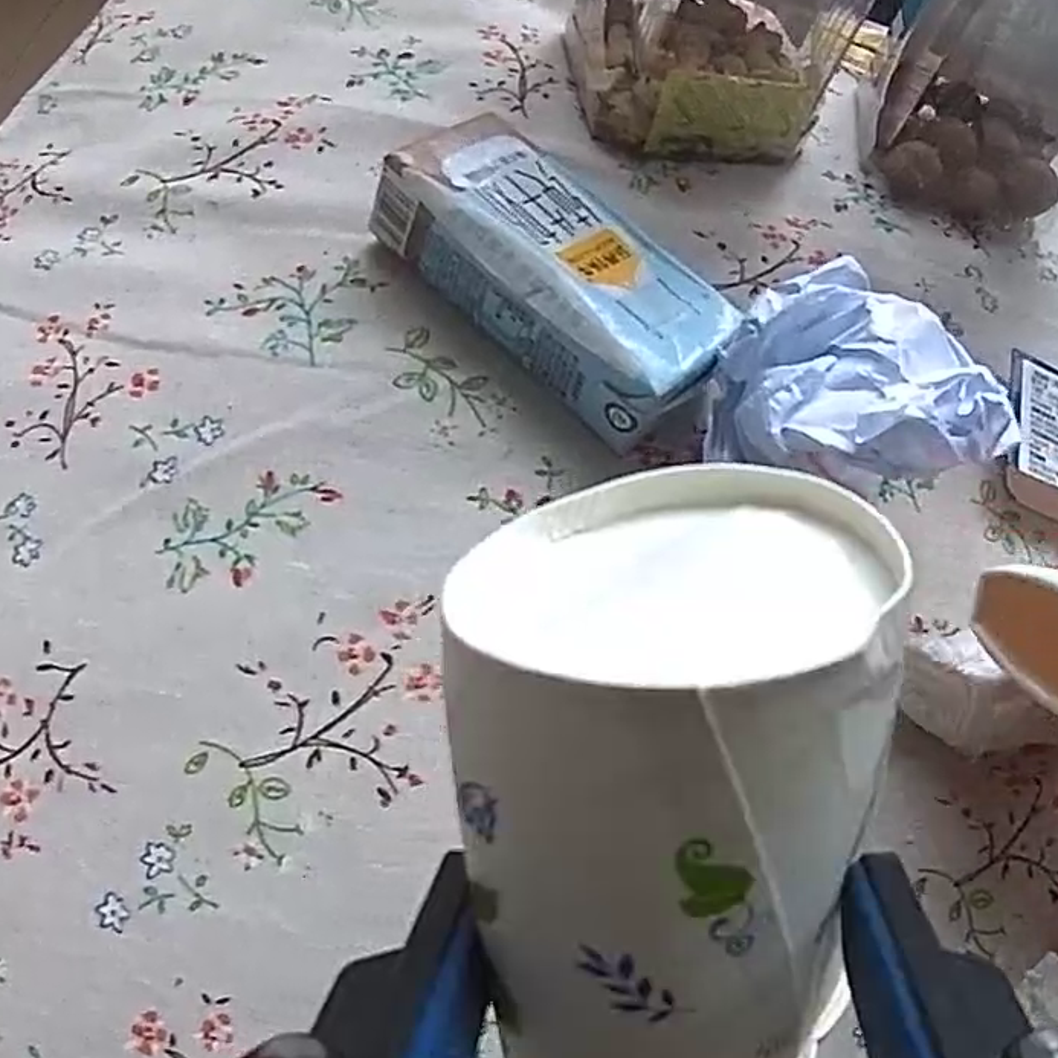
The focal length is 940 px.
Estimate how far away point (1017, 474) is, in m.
0.305
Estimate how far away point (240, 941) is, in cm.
20.4
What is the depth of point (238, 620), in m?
0.231
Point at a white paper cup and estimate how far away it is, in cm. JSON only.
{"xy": [670, 652], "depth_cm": 9.0}
